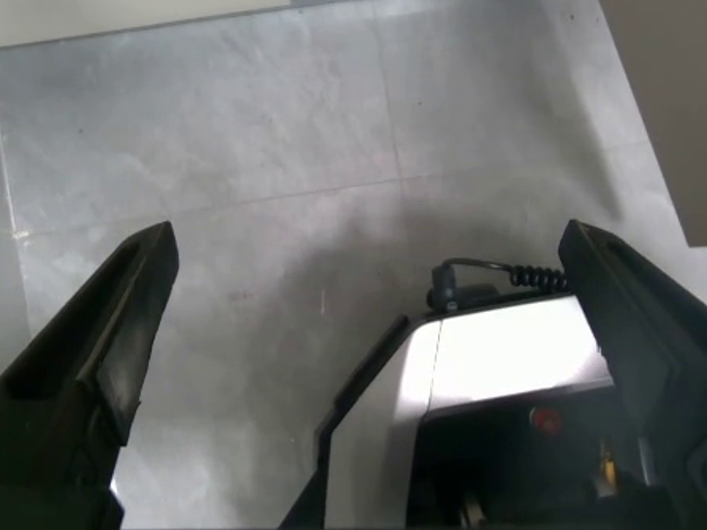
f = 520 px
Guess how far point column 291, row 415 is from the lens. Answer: 75.4 centimetres
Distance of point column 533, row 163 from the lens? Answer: 78.3 centimetres
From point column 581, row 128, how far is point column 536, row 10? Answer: 19.1 centimetres
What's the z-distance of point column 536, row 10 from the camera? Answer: 78.1 centimetres
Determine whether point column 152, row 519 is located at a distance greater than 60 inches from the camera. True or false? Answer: false
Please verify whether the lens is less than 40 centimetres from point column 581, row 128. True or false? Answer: false
